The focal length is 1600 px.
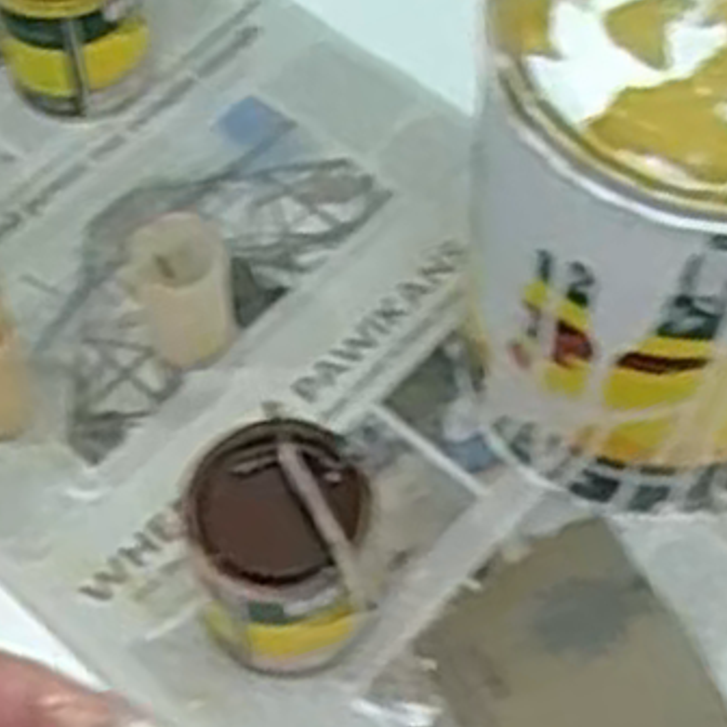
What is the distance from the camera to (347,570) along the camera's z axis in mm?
582

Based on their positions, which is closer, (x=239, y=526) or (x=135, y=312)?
(x=239, y=526)

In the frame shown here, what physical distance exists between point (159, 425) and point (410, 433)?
0.352 ft

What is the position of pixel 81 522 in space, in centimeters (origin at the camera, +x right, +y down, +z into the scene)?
(-11.6, 6.5, 66.8)

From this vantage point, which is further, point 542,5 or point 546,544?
point 546,544

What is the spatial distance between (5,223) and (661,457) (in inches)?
12.71

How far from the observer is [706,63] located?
0.524m

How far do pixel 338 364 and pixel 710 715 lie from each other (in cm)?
21.1

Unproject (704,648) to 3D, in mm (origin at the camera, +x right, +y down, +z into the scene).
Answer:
(130, 108, 626)

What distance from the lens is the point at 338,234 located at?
2.418ft

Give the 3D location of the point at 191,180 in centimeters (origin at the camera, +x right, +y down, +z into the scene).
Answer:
(-8.2, -8.7, 75.7)

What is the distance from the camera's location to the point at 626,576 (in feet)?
2.099

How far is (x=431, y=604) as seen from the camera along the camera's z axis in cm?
64.7

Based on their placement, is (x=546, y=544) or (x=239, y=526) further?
(x=546, y=544)

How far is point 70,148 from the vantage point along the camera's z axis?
0.768 metres

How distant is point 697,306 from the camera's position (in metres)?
0.533

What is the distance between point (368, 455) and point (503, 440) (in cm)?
5.7

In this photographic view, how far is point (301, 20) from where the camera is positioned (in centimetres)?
80.1

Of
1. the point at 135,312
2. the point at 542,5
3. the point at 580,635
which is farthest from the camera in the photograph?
the point at 135,312

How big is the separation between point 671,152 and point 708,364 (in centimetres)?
8.7

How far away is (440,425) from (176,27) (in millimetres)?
255

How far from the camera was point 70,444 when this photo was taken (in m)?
0.688

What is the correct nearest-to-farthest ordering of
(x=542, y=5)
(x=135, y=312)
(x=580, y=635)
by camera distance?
(x=542, y=5)
(x=580, y=635)
(x=135, y=312)
